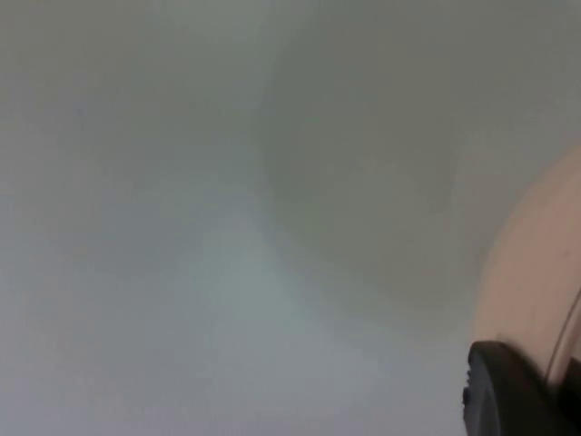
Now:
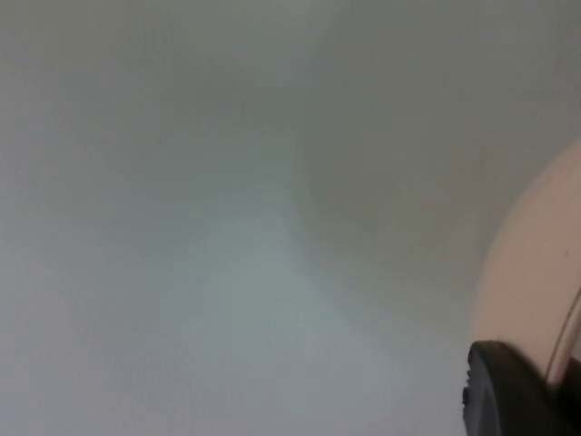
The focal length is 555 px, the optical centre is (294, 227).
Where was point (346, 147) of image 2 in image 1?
[290, 107]
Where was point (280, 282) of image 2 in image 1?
[245, 258]
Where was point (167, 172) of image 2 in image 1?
[102, 162]
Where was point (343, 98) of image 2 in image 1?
[277, 54]
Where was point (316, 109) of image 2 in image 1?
[251, 71]
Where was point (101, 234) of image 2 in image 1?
[44, 239]
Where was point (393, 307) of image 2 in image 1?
[368, 266]
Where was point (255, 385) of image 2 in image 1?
[239, 367]
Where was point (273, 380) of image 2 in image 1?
[257, 359]
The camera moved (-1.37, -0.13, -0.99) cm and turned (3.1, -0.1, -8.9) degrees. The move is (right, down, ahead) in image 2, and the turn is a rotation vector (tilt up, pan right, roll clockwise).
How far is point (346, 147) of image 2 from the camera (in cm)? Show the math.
Same point in image 1: (290, 107)
Lens distortion: small
Without the rotation = (290, 107) rotated by (-3.1, 0.1, 8.9) degrees = (307, 139)
Disparity in x = 307 − 346 = -39 px
Pixels from centre = 307 − 294 = 13 px
Depth = (focal length × move right − pixels from centre × move ahead) ÷ disparity = (555 × (-1.37) − 13 × (-0.99)) ÷ (-39) = (-760.35 − (-12.87)) ÷ (-39) = -747.48 ÷ (-39) = 19.2 cm
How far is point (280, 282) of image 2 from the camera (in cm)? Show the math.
Same point in image 1: (245, 258)
Lens distortion: small
Without the rotation = (245, 258) rotated by (-3.1, 0.1, 8.9) degrees = (239, 280)
Disparity in x = 239 − 280 = -41 px
Pixels from centre = 239 − 294 = -55 px
Depth = (focal length × move right − pixels from centre × move ahead) ÷ disparity = (555 × (-1.37) − (-55) × (-0.99)) ÷ (-41) = (-760.35 − 54.45) ÷ (-41) = -814.8 ÷ (-41) = 19.9 cm
